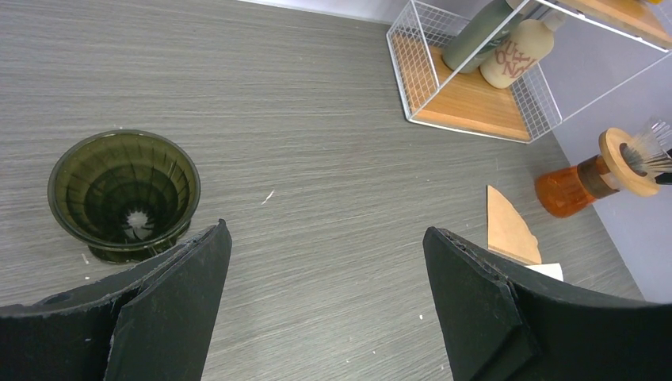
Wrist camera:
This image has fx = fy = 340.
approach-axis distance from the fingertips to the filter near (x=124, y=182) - 12.9 cm
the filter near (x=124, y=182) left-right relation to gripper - left
